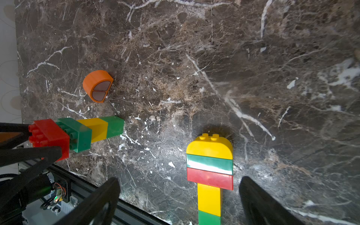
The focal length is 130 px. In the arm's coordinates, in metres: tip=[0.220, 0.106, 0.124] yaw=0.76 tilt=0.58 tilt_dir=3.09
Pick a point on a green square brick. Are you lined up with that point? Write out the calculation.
Green square brick: pixel (115, 125)
Going straight down, the gripper lands at: (206, 148)
Gap right in the image ≈ -0.186 m
Gap up in the image ≈ 0.017 m
Image right, in the arm's axes = (cos(yaw), sin(yaw)) = (cos(0.76), sin(0.76)) = (0.725, 0.689)
Image up, in the arm's axes = (-sin(yaw), cos(yaw)) = (-0.689, 0.725)
Move = gap right · image right + gap up · image up = -0.186 · (0.725, 0.689) + 0.017 · (-0.689, 0.725) = (-0.147, -0.116) m
Target = tip + move = (0.220, 0.106) + (-0.147, -0.116) = (0.073, -0.010) m
Distance to move = √((-0.147)² + (-0.116)²) = 0.187 m
Lined up (within 0.02 m)? 0.187 ≥ 0.02, so no
